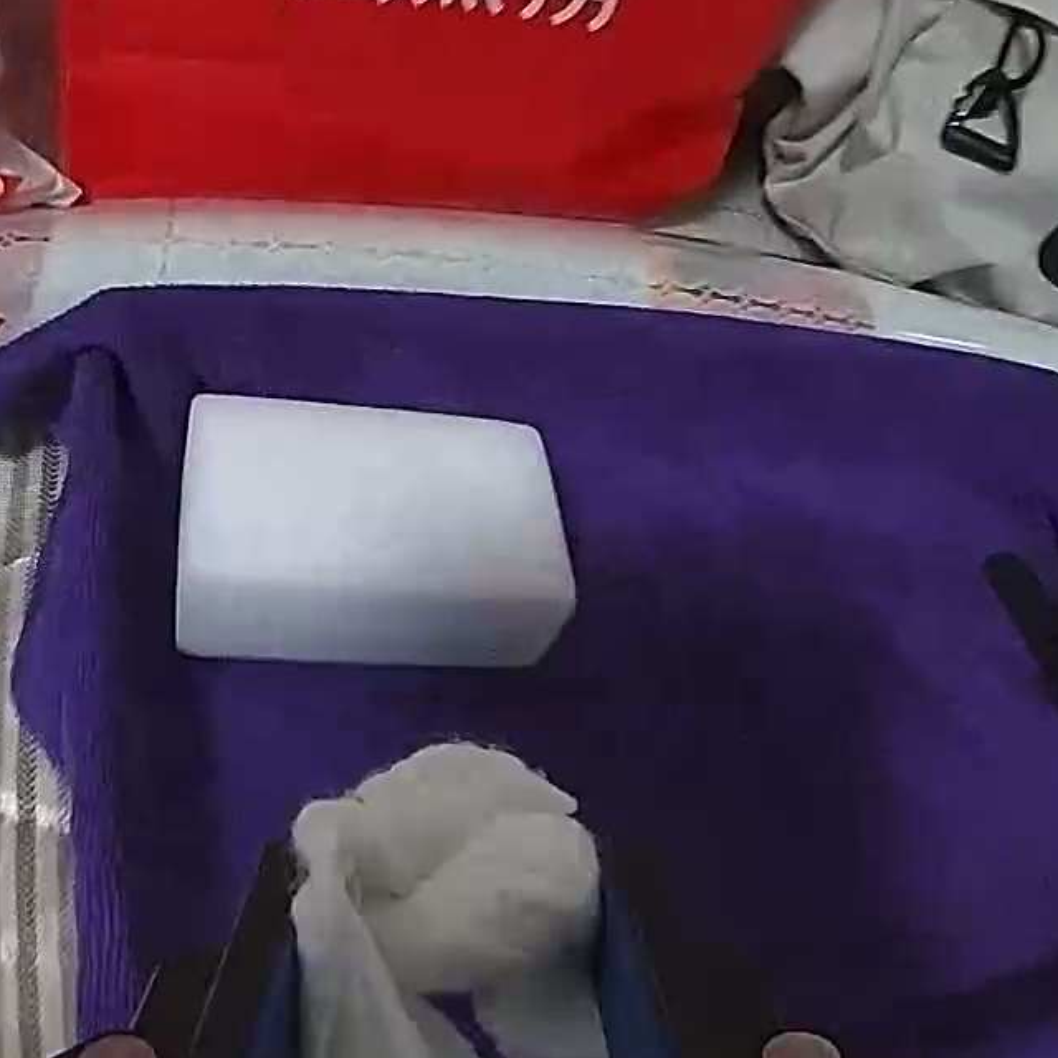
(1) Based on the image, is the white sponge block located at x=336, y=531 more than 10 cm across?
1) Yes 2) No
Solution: 2)
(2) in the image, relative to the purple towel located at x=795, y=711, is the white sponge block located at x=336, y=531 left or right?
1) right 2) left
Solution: 2)
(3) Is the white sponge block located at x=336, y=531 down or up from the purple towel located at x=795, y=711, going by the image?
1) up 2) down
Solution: 1)
